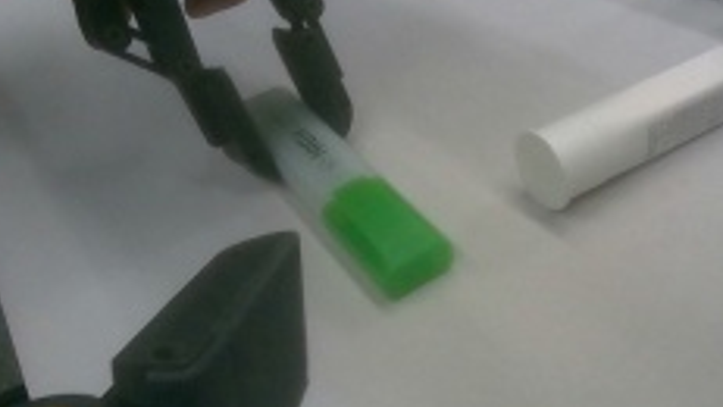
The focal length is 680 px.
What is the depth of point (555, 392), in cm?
17.2
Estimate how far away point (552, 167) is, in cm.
20.8
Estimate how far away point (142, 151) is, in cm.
27.2
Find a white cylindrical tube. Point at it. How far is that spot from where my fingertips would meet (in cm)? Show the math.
Where the fingertips would meet: at (515, 268), depth ≈ 11.2 cm
White cylindrical tube: at (640, 126), depth ≈ 21.6 cm
Ahead = object depth − fingertip depth = 21.6 − 11.2 = 10.4 cm
Right of the fingertips ≈ 4.8 cm
Down from the fingertips ≈ -3.9 cm
Total distance = √(ahead² + right² + down²) = √(10.4² + 4.8² + (-3.9)²) = 12.1 cm
